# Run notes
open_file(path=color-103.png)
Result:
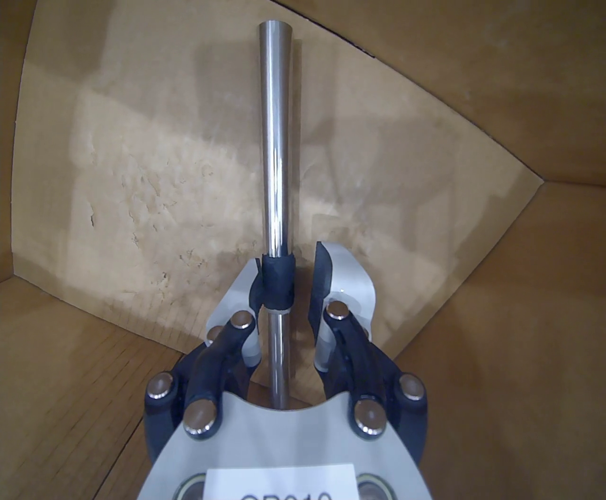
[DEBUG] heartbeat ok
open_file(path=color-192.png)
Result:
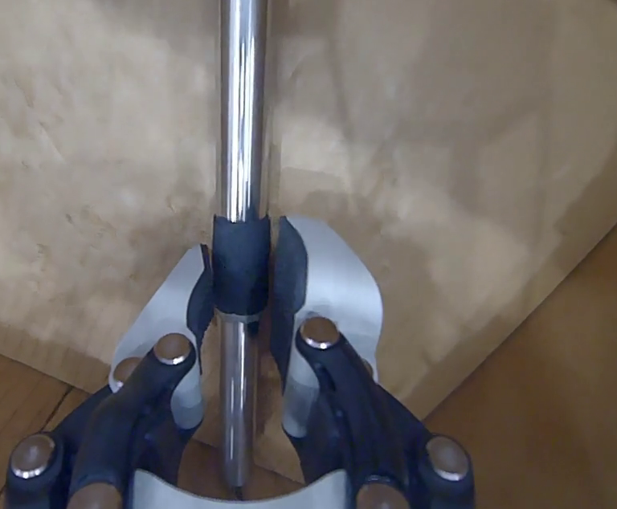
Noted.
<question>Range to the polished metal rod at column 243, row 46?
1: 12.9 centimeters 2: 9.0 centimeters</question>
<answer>2</answer>
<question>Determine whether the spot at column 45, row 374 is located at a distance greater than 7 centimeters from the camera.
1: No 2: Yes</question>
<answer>2</answer>
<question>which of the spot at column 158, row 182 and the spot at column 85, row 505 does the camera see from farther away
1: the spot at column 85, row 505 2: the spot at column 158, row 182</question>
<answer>2</answer>
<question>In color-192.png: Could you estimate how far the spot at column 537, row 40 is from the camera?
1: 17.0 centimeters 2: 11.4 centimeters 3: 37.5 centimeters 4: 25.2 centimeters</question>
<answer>2</answer>
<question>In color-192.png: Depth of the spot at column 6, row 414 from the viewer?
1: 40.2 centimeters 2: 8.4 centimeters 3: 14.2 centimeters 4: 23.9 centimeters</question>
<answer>3</answer>
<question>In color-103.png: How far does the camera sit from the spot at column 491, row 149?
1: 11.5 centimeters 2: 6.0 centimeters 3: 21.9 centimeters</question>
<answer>1</answer>
